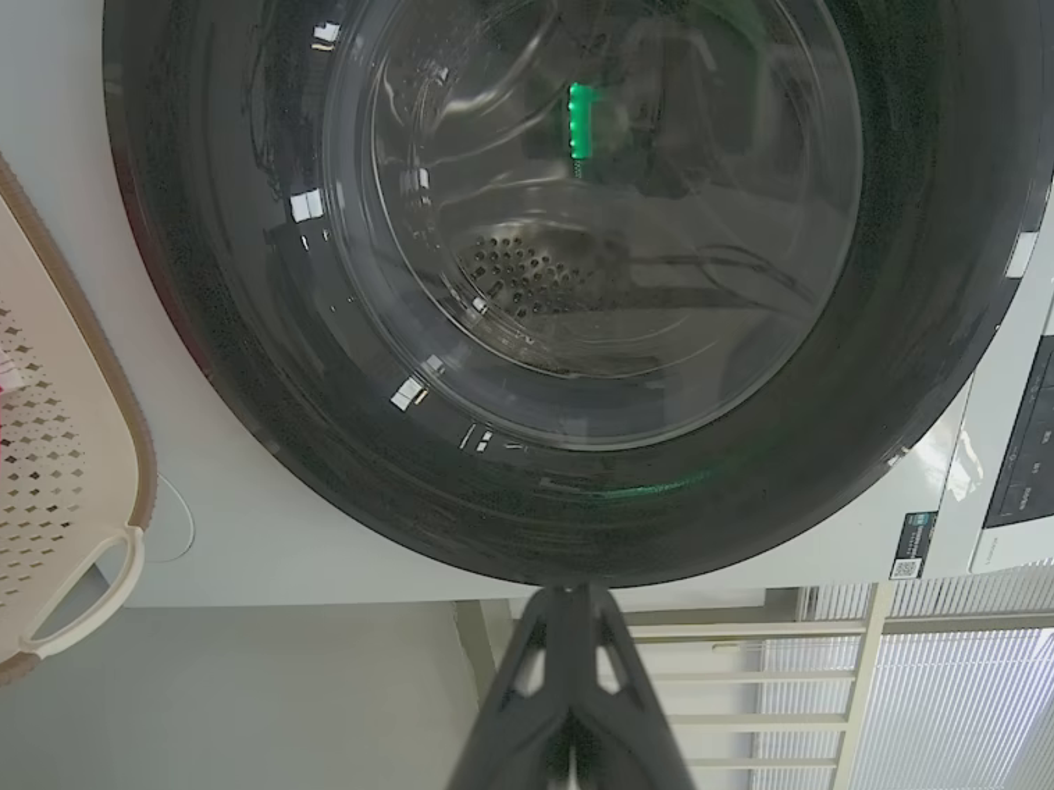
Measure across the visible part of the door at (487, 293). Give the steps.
Actual size ≈ 46.6 cm
Edges: (159, 293), (1012, 293)
Size in pixels = 1012 − 159 = 853 px
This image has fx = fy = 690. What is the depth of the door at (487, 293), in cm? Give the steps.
Depth = focal length × actual size ÷ size in pixels = 690 × 46.6 ÷ 853 = 37.7 cm
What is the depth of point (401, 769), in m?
1.19
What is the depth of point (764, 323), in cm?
40.5
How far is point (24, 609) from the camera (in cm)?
37.6
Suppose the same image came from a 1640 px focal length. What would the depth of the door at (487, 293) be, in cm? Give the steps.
Depth = focal length × actual size ÷ size in pixels = 1640 × 46.6 ÷ 853 = 89.6 cm
